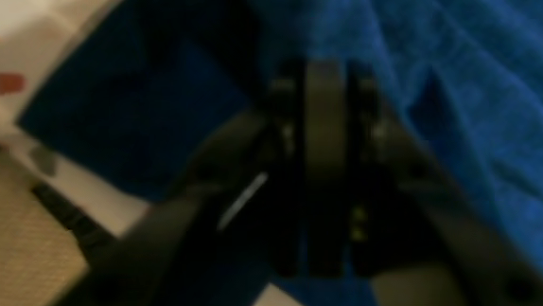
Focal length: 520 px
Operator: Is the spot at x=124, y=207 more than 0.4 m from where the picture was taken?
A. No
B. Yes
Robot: A. No
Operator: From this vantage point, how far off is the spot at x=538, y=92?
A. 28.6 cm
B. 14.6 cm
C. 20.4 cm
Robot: C. 20.4 cm
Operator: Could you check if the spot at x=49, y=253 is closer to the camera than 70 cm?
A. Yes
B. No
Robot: B. No
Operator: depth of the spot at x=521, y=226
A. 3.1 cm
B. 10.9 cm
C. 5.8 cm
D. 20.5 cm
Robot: D. 20.5 cm
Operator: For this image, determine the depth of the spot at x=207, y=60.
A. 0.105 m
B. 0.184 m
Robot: B. 0.184 m
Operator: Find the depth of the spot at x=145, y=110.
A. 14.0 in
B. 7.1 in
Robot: B. 7.1 in
